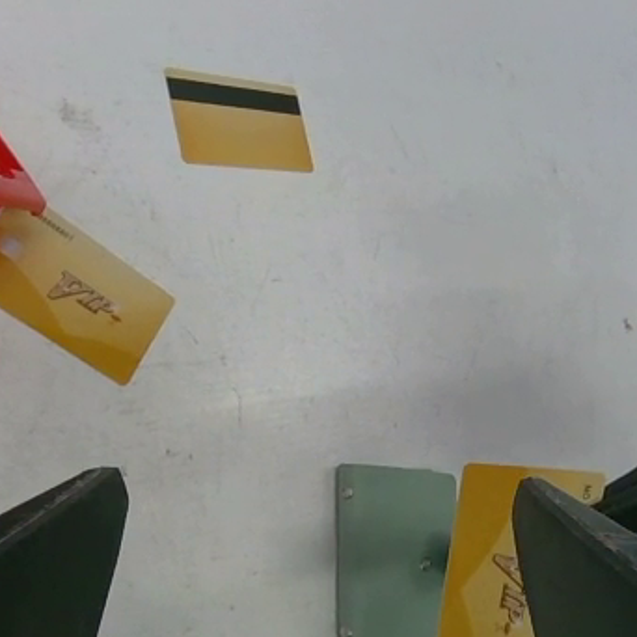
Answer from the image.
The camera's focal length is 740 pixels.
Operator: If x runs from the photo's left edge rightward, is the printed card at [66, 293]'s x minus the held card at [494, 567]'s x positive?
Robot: no
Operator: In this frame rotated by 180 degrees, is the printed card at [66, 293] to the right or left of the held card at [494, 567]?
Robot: right
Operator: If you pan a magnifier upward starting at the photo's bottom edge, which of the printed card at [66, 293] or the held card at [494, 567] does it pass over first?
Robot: the held card
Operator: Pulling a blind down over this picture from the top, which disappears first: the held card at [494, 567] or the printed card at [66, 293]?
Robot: the printed card
